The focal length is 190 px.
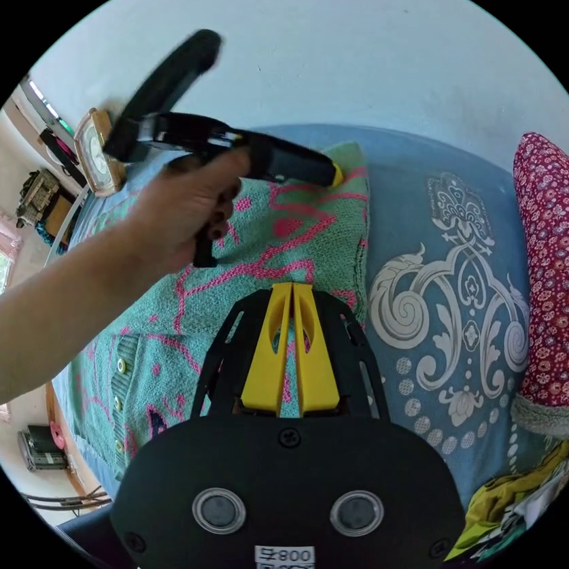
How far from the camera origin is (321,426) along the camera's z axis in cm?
4.6

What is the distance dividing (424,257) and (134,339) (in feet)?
1.762

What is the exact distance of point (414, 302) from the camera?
0.223 m

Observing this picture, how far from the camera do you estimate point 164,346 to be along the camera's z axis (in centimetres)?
27.7

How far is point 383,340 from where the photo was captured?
21.9 centimetres

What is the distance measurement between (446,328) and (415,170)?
0.995 ft

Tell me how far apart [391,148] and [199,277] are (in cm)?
47.1

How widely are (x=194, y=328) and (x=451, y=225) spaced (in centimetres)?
44.8

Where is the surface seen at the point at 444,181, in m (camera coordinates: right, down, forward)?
(0.320, -0.212, 0.265)

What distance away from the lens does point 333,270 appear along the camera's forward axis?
0.724 feet

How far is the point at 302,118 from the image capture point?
16.15 inches

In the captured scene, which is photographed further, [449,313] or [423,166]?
[423,166]

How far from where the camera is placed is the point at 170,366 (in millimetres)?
264

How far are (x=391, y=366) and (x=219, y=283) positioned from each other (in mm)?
266

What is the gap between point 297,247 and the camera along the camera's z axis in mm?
242

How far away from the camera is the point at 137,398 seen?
0.834 ft

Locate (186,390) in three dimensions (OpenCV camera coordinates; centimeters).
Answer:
(-15.4, 16.3, 24.7)

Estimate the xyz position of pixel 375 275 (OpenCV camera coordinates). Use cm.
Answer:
(12.8, -1.3, 24.8)

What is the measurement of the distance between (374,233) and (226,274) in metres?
0.235
